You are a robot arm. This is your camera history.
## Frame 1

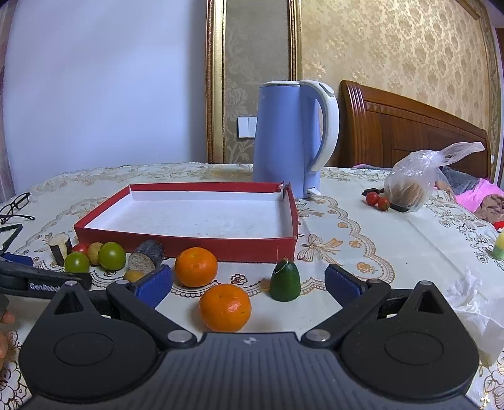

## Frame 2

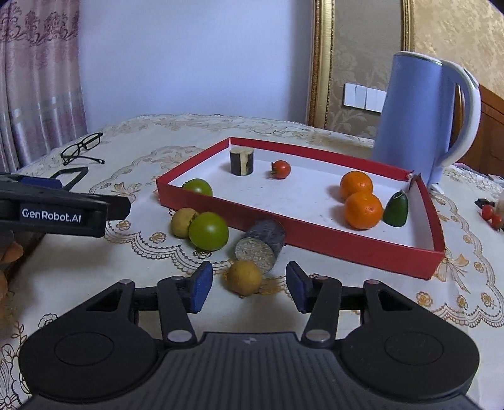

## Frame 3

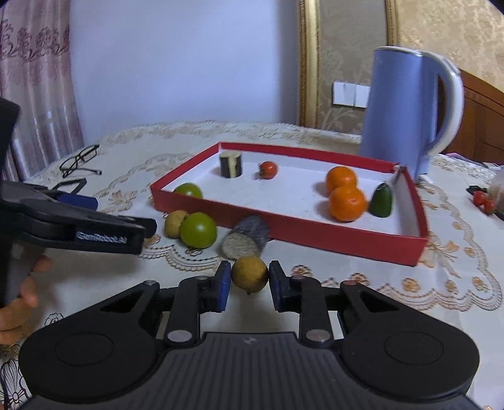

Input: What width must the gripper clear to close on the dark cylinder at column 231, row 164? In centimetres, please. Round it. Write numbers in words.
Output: three centimetres
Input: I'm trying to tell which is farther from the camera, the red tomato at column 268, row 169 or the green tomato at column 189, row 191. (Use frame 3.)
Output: the red tomato
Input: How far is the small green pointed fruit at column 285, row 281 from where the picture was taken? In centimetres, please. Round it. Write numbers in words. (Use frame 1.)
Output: twenty-one centimetres
